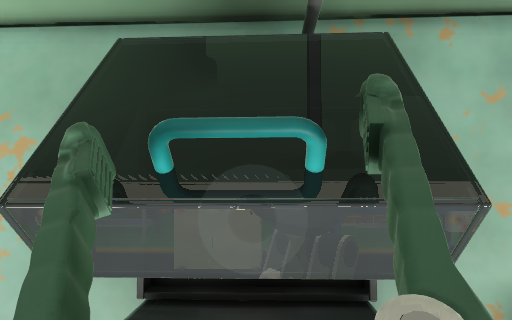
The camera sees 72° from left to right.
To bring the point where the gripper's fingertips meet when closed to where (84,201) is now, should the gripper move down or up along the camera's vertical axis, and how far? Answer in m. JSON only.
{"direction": "down", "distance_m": 0.033}

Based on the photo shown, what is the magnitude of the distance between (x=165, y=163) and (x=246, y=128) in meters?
0.048

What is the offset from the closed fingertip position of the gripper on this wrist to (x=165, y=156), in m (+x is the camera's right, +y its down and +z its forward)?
(-0.034, 0.015, 0.003)

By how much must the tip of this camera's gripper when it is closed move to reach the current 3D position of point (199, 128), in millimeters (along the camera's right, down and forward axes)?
(-15, 2, -10)

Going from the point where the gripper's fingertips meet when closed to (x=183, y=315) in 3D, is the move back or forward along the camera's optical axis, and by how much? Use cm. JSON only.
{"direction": "forward", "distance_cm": 14.1}

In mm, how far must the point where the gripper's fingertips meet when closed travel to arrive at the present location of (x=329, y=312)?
228

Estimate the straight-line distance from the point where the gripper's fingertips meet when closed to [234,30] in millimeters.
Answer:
347

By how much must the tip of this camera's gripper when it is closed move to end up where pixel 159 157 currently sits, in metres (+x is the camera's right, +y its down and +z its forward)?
(-0.037, 0.015, 0.002)

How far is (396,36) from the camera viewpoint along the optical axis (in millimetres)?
472

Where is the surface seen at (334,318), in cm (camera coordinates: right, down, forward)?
(6.9, 13.9, 30.8)

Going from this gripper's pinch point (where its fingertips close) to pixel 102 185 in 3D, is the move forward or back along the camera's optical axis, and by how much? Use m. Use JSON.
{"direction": "back", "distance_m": 0.027}

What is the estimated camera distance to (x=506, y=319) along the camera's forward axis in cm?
44.0

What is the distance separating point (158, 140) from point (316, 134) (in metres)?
0.076

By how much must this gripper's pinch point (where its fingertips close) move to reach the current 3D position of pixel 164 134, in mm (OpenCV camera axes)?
(-32, 4, -8)

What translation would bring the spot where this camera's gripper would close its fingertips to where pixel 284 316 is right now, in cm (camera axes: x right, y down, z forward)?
(3.7, 15.6, 13.7)

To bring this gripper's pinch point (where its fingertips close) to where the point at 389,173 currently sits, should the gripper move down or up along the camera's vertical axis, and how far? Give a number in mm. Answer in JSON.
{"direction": "down", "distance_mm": 21}

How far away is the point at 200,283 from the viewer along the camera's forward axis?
374 mm

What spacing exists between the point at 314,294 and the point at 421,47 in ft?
1.143

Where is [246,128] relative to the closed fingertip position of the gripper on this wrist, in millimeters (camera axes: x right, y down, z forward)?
(7, 2, -11)

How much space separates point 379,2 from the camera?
45.3 centimetres
